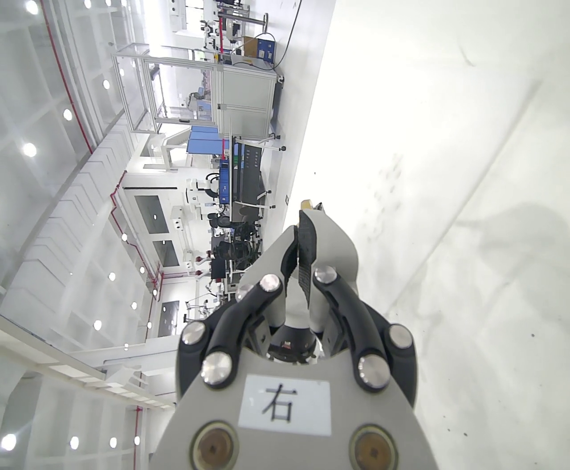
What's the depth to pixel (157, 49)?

~290.9 centimetres

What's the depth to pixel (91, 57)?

~362.1 centimetres

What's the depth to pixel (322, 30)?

~185.7 centimetres

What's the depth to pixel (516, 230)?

~15.1 centimetres

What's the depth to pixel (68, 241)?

~338.0 centimetres

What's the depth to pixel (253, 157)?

~328.6 centimetres

